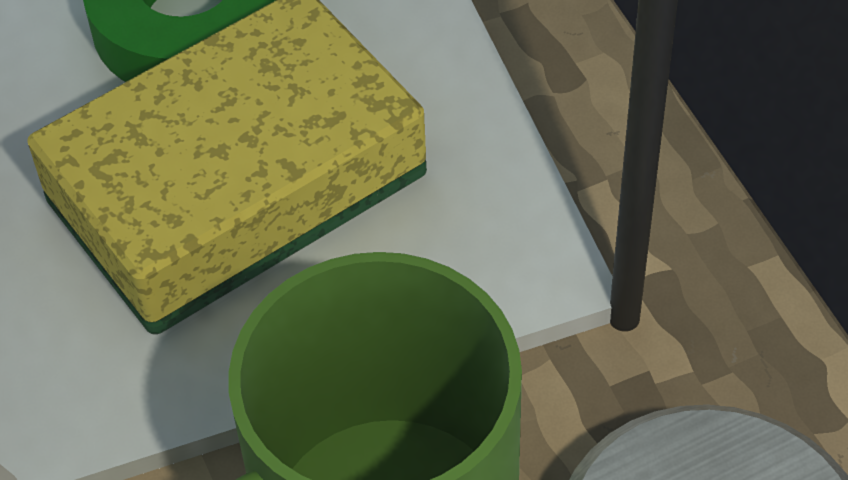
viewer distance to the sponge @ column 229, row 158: 560 mm
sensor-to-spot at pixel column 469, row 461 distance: 447 mm
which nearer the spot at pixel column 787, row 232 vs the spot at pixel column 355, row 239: the spot at pixel column 355, row 239
